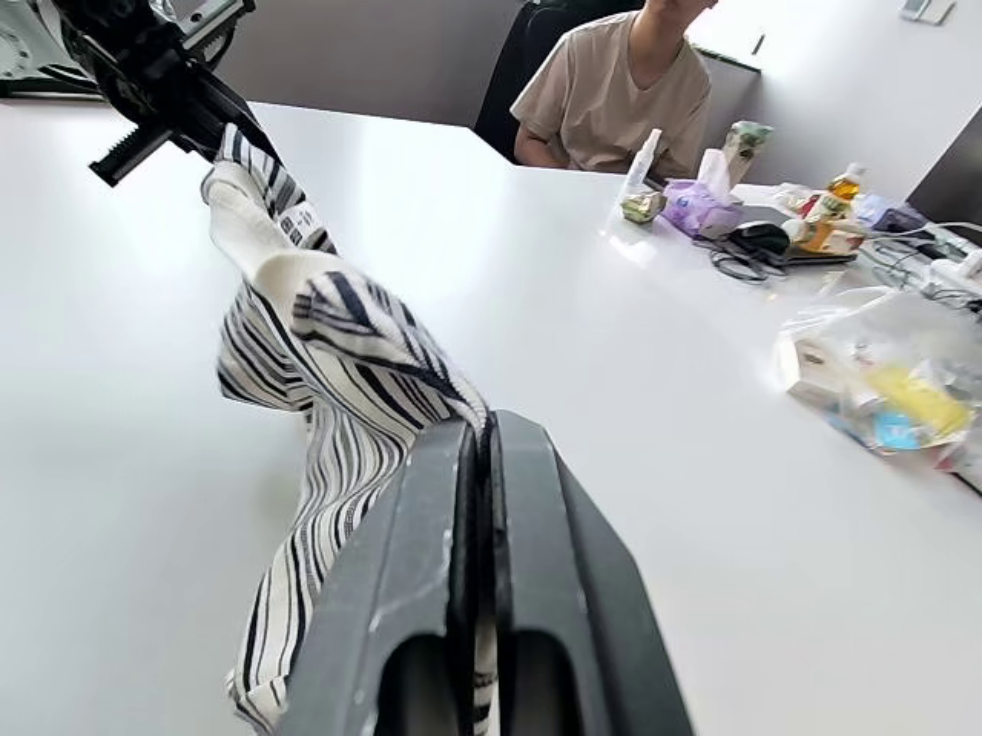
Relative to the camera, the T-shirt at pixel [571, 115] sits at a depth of 1183 millimeters.
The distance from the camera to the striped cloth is 95 millimeters.
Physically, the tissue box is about 141 millimeters in length.
